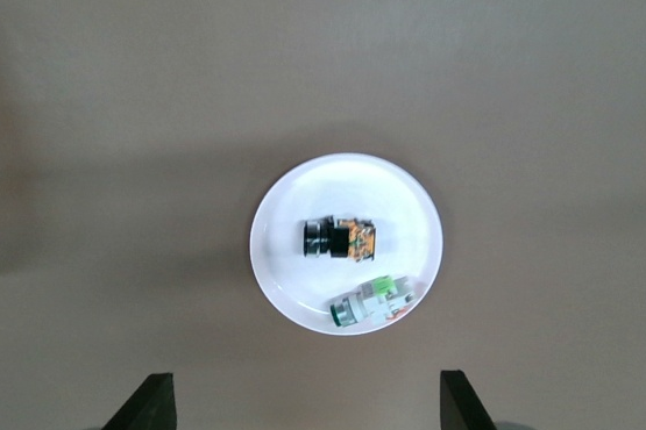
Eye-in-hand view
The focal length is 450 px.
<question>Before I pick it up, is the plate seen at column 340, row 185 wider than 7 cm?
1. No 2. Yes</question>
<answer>2. Yes</answer>
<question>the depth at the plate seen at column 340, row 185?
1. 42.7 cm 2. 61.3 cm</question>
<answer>1. 42.7 cm</answer>
